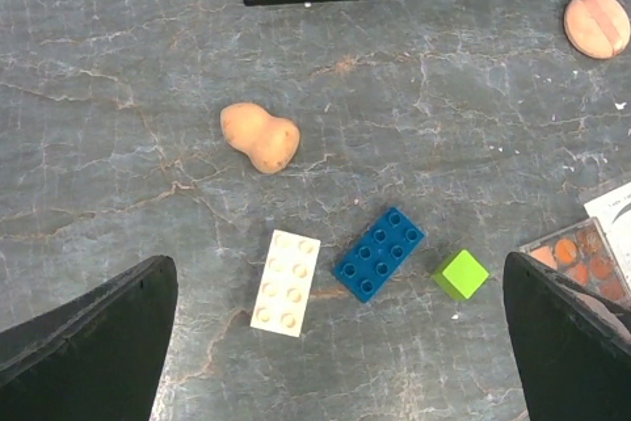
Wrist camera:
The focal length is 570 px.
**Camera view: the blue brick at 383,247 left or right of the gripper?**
right

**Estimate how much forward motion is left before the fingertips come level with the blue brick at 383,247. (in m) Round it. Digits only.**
0.14

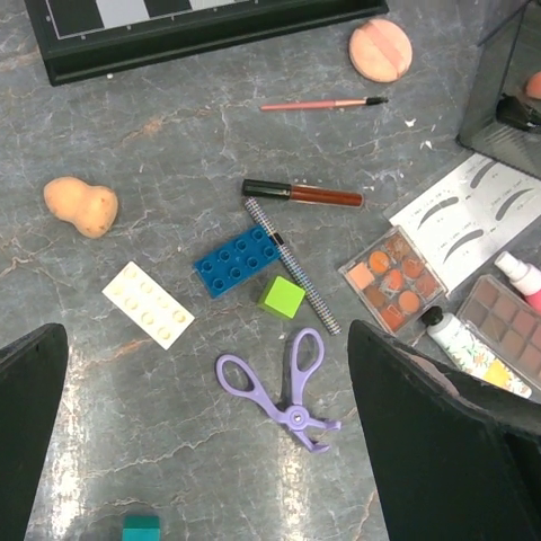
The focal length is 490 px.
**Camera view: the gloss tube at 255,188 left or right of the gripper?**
right

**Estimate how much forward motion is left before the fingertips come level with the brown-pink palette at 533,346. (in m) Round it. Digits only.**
0.13

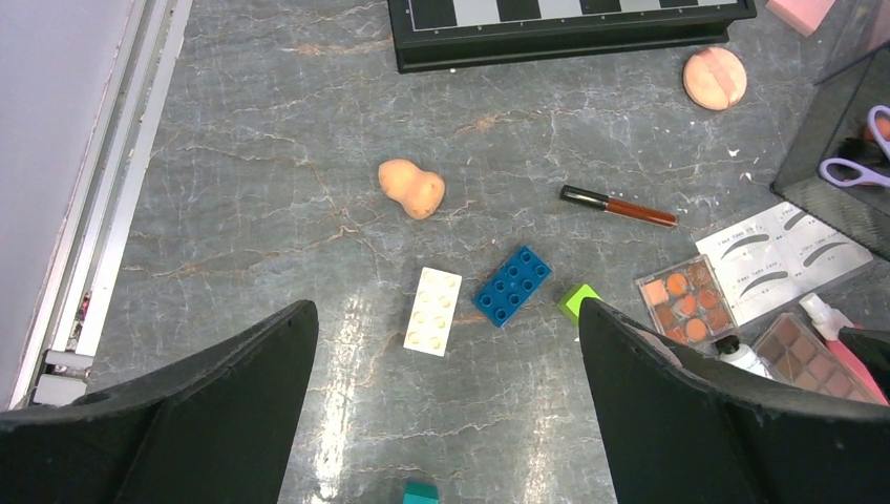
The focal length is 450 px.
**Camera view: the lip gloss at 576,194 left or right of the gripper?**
right

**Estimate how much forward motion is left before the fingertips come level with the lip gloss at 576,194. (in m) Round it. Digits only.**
0.20

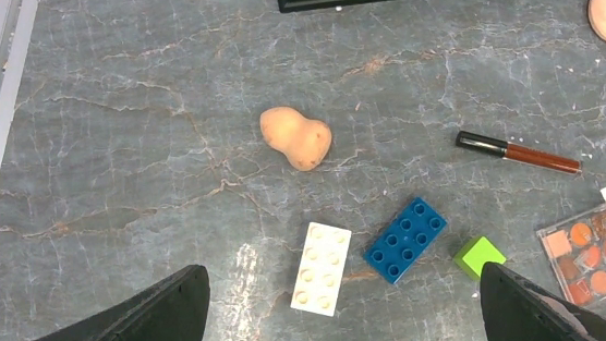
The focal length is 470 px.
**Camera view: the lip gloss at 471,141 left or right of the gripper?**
right

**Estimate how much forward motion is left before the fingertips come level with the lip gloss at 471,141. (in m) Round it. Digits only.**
0.20

